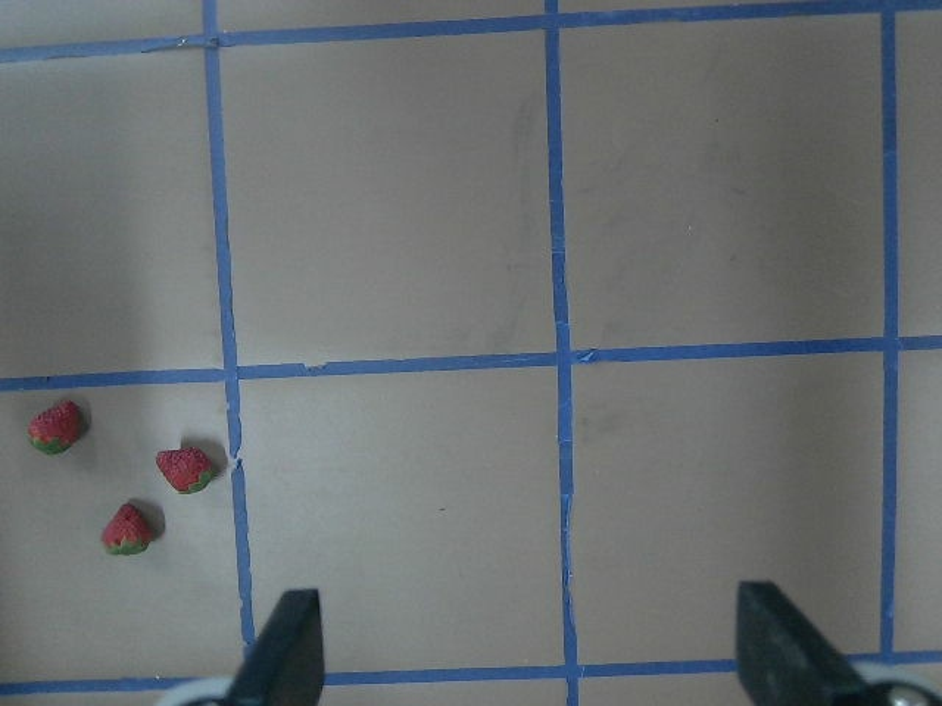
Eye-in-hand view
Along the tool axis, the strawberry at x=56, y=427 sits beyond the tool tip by 32.2 cm.
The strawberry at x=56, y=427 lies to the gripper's left.
